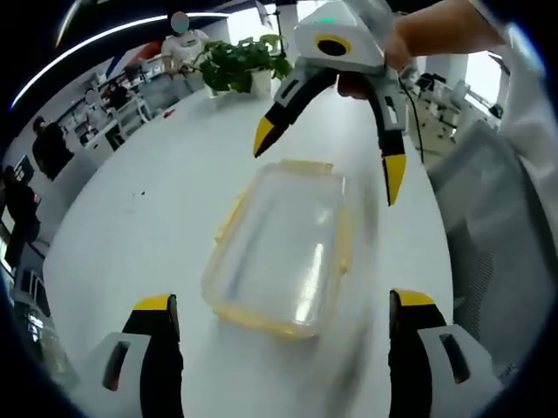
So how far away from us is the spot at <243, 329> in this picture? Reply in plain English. 6.7 inches or so.
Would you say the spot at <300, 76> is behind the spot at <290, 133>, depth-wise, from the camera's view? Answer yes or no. No
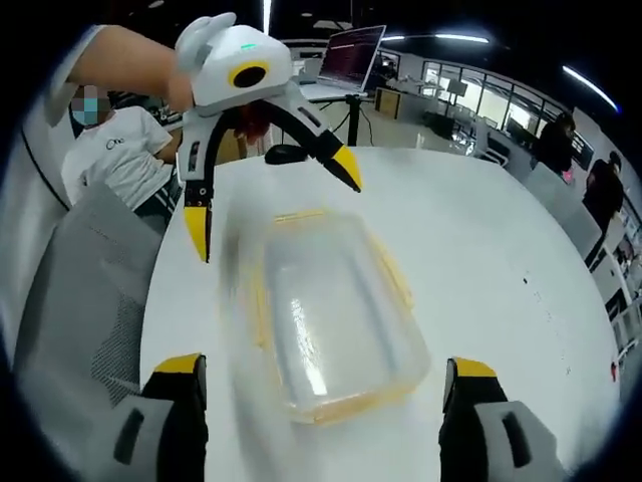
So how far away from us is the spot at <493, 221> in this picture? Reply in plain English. 13.5 inches or so.
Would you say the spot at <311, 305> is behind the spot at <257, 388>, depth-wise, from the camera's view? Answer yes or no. Yes
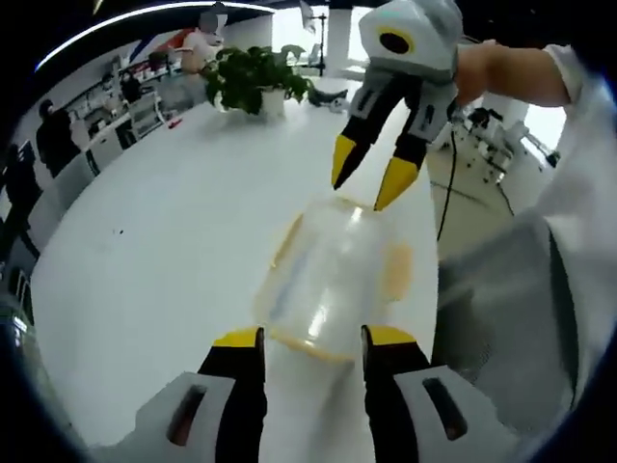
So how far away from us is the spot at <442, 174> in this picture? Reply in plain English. 73.7 inches or so.
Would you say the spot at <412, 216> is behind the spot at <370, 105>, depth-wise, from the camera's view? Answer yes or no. Yes
